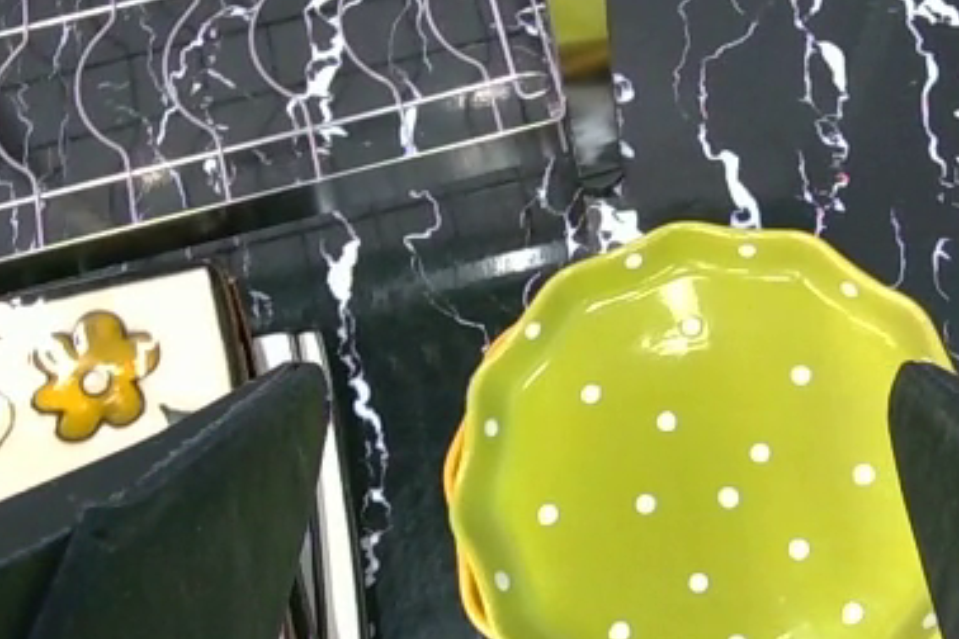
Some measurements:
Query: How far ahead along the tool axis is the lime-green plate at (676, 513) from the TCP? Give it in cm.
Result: The lime-green plate at (676, 513): 8.7 centimeters.
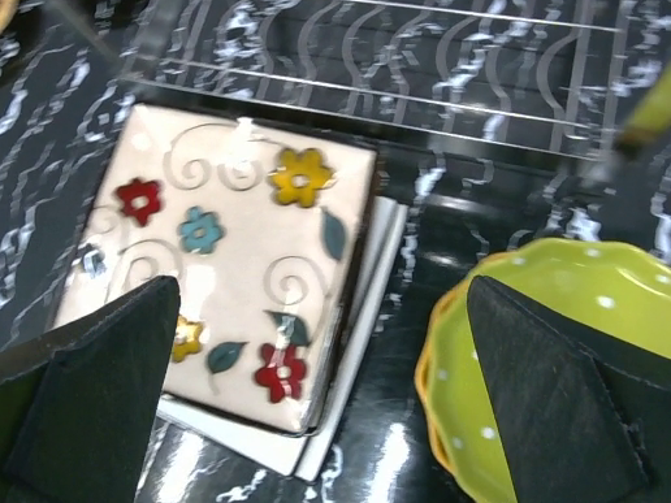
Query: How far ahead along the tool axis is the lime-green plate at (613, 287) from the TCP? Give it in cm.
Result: The lime-green plate at (613, 287): 10.3 centimeters.
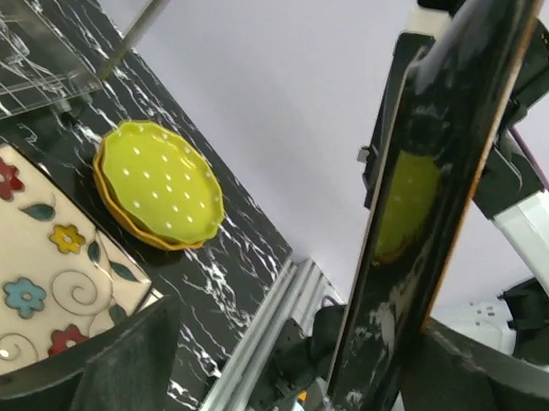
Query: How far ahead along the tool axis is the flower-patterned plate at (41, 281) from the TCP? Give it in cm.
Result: The flower-patterned plate at (41, 281): 13.9 centimeters.
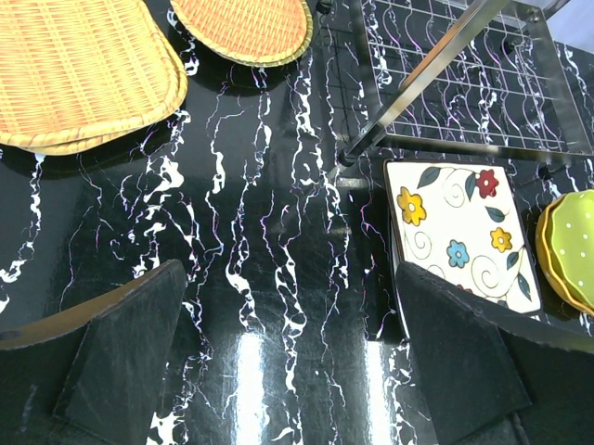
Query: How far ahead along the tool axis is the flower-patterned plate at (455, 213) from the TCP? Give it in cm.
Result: The flower-patterned plate at (455, 213): 23.3 centimeters.
